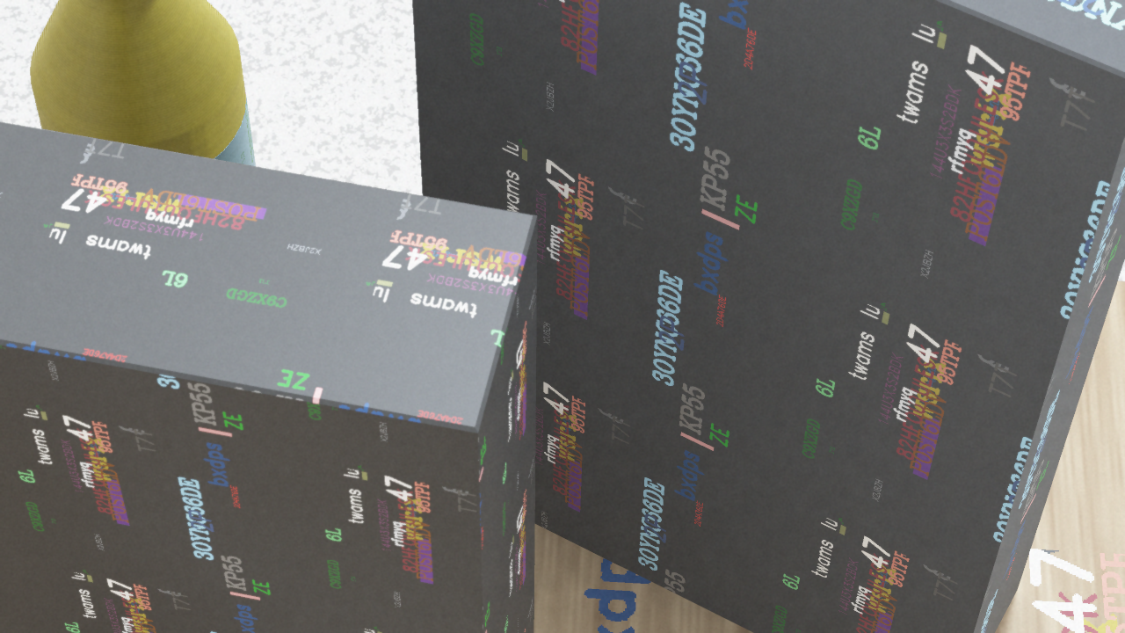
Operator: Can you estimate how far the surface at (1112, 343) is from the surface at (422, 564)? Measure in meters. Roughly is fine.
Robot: 0.39 m
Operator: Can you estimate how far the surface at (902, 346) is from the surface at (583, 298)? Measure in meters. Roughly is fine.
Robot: 0.10 m
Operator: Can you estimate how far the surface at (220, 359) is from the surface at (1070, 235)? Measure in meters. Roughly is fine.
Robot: 0.20 m
